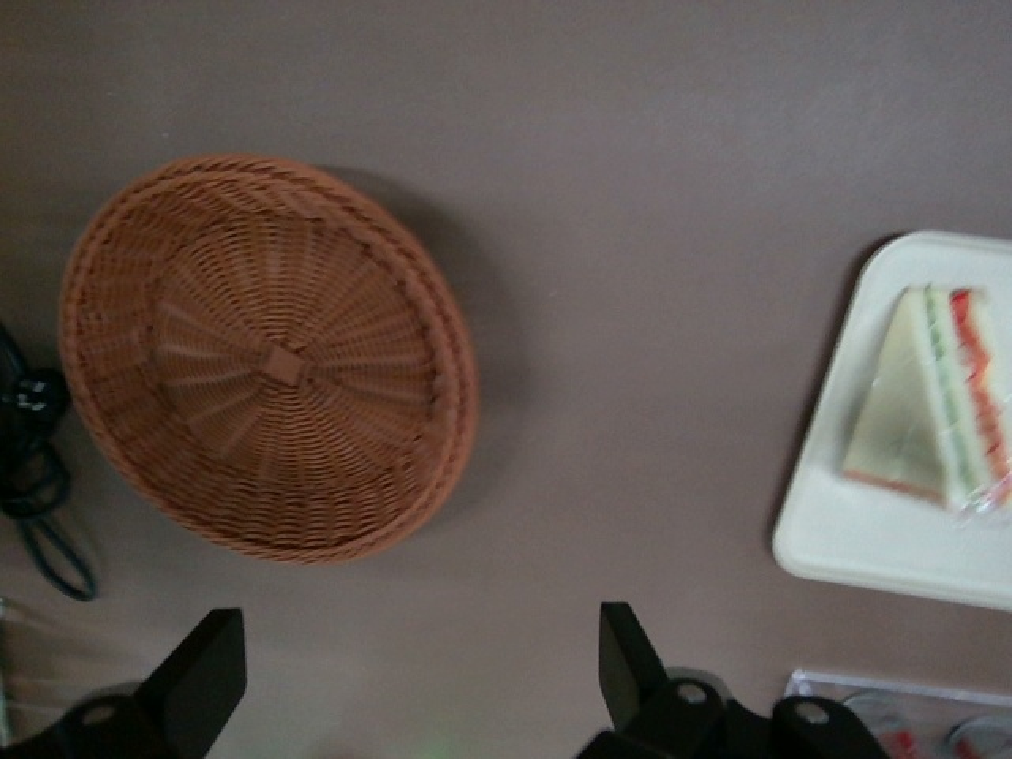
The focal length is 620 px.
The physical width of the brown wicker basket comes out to 0.284 meters.
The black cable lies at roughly 0.509 meters from the camera.
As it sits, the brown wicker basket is 0.056 meters tall.
